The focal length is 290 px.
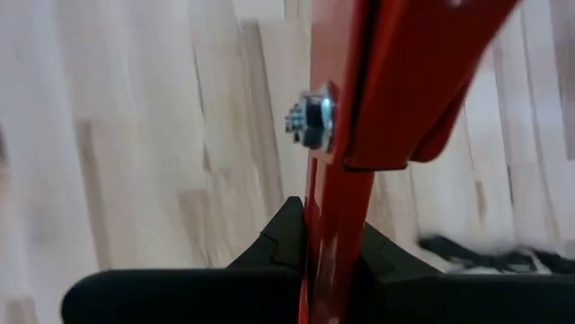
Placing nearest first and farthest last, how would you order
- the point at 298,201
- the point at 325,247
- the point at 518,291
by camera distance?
1. the point at 518,291
2. the point at 325,247
3. the point at 298,201

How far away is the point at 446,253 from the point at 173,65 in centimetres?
31.4

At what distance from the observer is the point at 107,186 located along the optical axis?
0.747ft

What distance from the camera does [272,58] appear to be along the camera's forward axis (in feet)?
0.860

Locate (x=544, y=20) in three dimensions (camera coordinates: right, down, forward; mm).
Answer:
(302, -171, 342)

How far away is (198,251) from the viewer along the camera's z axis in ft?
0.796

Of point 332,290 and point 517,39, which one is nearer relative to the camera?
point 332,290

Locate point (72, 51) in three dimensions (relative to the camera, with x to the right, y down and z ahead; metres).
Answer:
(-0.170, -0.088, 0.224)

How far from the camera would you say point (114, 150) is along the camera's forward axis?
0.230 metres

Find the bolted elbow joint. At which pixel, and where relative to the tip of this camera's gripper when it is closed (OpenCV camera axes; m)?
(310, 117), offset (-0.006, -0.028, -0.057)

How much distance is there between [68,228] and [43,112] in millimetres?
90

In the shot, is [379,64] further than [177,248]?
No

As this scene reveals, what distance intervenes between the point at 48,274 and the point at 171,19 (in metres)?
0.221

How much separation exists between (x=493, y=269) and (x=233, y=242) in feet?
0.894

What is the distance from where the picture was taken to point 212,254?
0.246 meters

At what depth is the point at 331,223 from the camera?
2.36 inches

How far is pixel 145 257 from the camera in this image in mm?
233

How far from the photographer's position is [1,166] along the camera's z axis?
0.212 metres
